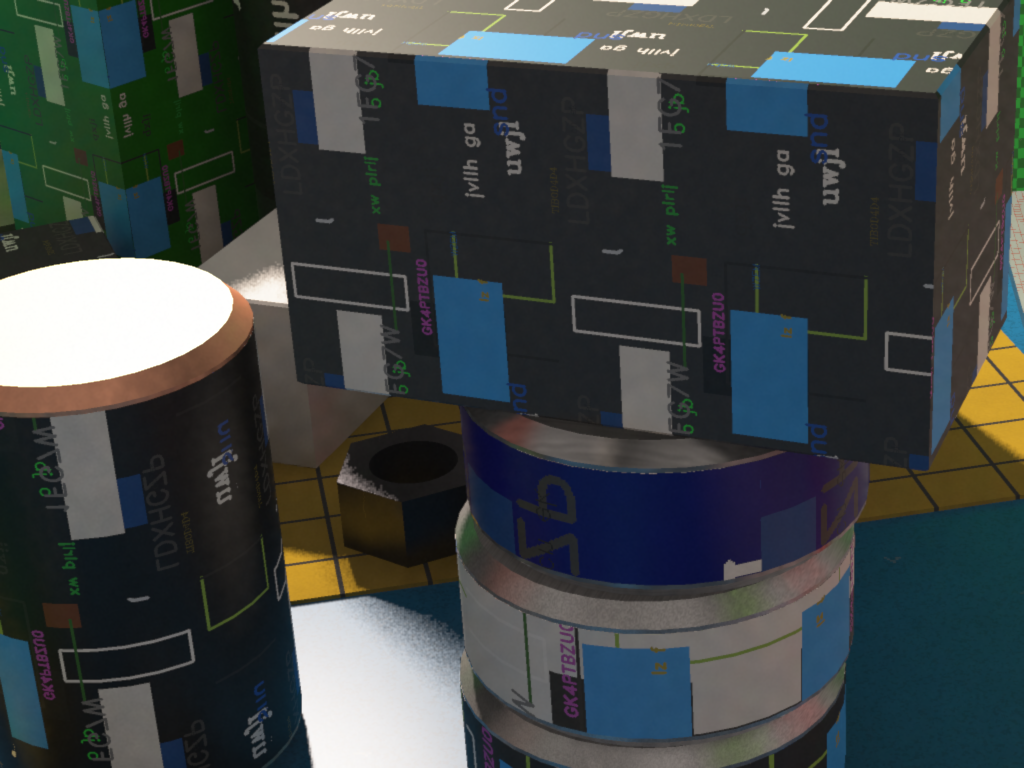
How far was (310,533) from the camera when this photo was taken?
0.595m

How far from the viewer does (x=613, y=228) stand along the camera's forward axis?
396 millimetres

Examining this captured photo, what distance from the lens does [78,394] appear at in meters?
0.437

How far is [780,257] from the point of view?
385 millimetres

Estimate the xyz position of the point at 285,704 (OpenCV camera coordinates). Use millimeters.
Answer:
(-52, 74, 498)

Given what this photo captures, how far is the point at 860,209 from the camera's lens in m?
0.375

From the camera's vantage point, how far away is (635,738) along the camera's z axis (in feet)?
1.427

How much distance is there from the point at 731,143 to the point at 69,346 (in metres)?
0.156

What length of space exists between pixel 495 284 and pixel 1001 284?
106 millimetres

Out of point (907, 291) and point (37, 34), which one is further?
point (37, 34)

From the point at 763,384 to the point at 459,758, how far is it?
146mm

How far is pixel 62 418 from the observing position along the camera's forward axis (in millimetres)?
436

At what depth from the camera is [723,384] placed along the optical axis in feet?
1.317

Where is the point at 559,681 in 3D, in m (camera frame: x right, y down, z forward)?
(0.010, 0.060, 0.435)

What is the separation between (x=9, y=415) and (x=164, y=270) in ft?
0.212

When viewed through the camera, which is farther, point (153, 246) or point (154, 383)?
point (153, 246)

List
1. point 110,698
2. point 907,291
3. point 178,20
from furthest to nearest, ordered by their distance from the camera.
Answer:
point 178,20 → point 110,698 → point 907,291
